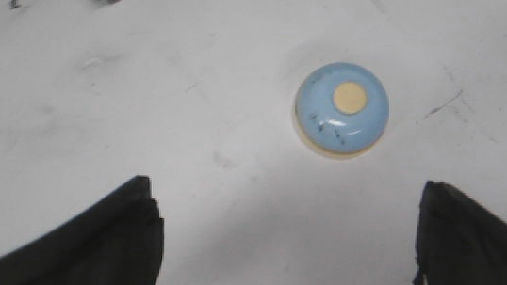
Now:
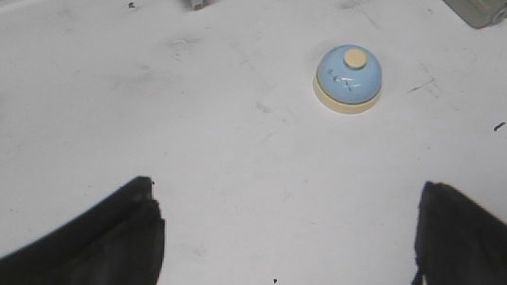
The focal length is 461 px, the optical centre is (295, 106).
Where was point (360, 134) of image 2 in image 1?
[358, 190]
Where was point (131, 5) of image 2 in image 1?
[14, 3]
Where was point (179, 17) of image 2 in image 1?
[88, 18]
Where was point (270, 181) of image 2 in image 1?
[238, 278]
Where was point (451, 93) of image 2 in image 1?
[485, 111]
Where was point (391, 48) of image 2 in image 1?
[401, 43]
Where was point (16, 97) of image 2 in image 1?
out of view
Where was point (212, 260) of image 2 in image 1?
out of view
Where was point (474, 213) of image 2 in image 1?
on the gripper
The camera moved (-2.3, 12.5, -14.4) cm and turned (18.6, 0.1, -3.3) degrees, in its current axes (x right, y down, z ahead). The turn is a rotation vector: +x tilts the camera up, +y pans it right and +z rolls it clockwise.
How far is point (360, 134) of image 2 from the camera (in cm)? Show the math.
Match in image 1: (358, 190)
Lens distortion: small
With the camera's turn undone = (358, 190) rotated by (-18.6, -0.1, 3.3) degrees = (355, 365)
Parallax in y = 365 − 134 = 231 px
Pixels from centre = 365 − 106 = 259 px
Depth = (focal length × move down − pixels from centre × move ahead) ÷ parallax = (461 × 12.5 − 259 × (-14.4)) ÷ 231 = (5762.5 − (-3729.6)) ÷ 231 = 9492.1 ÷ 231 = 41.1 cm
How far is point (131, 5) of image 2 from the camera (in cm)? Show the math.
Match in image 1: (14, 3)
Lens distortion: small
With the camera's turn undone = (14, 3) rotated by (-18.6, -0.1, 3.3) degrees = (22, 139)
Parallax in y = 139 − 5 = 134 px
Pixels from centre = 139 − 106 = 33 px
Depth = (focal length × move down − pixels from centre × move ahead) ÷ parallax = (461 × 12.5 − 33 × (-14.4)) ÷ 134 = (5762.5 − (-475.2)) ÷ 134 = 6237.7 ÷ 134 = 46.5 cm
